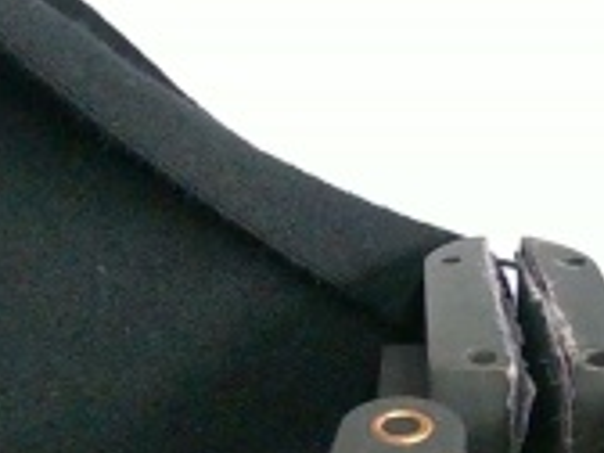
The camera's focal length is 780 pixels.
Q: Give the depth of the spot at (231,170) relative to the camera. I need it in cm.
A: 14.3 centimetres.
Q: Estimate depth: the spot at (361,1). I need it in cm.
A: 19.9 centimetres.
Q: how far away is the spot at (37,408) from the camera in this shot
I need it in cm.
A: 10.8 centimetres.
Q: What's the distance from my viewpoint to the spot at (23,124)? I need it in cm.
A: 13.4 centimetres.
